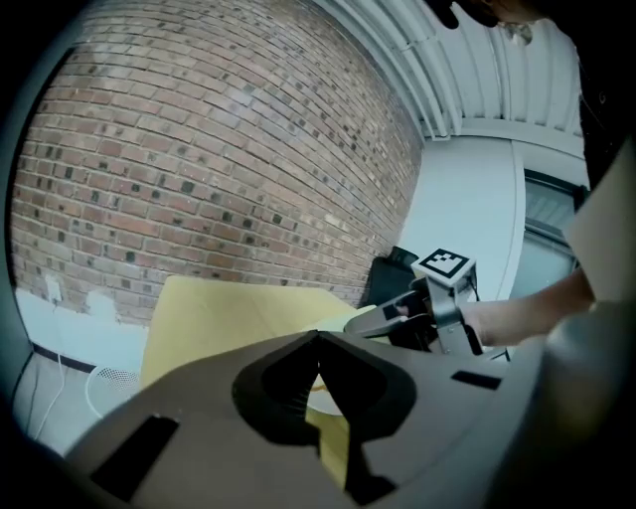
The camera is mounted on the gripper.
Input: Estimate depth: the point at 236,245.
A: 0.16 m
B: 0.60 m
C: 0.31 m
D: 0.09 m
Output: B: 0.60 m
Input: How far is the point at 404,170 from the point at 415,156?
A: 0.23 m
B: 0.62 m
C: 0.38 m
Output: C: 0.38 m
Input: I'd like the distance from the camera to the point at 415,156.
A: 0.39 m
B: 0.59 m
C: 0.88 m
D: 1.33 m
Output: D: 1.33 m
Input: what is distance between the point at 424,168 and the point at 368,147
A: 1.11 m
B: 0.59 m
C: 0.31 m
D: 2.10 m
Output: A: 1.11 m
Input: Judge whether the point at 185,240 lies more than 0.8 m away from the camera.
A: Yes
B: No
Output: B: No
